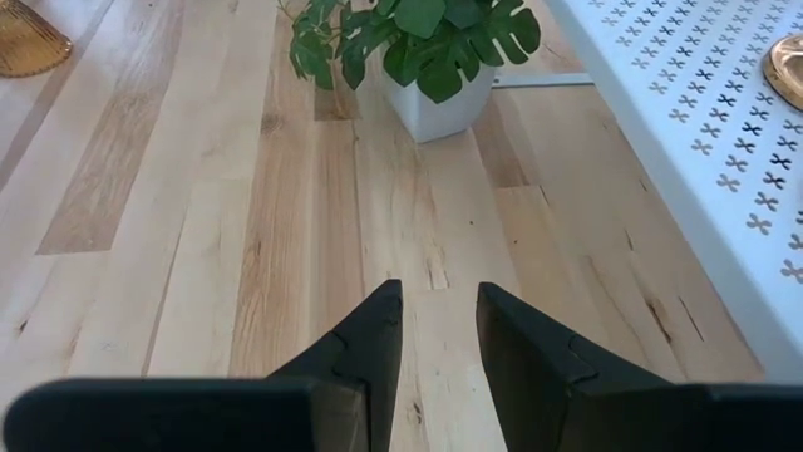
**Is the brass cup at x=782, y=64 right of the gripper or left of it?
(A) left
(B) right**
(B)

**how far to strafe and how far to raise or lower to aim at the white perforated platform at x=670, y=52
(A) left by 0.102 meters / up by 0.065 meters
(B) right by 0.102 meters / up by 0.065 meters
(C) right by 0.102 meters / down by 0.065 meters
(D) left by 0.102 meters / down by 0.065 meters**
(B)

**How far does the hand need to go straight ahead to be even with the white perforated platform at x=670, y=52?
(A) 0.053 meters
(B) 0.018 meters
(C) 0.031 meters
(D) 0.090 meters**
(D)

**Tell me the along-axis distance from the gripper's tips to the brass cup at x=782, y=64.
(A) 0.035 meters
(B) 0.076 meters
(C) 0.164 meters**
(B)

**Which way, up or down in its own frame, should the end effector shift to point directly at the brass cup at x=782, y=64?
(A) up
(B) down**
(A)

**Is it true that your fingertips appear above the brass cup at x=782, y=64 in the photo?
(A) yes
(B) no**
(B)

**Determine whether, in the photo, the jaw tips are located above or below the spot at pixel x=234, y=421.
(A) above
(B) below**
(A)

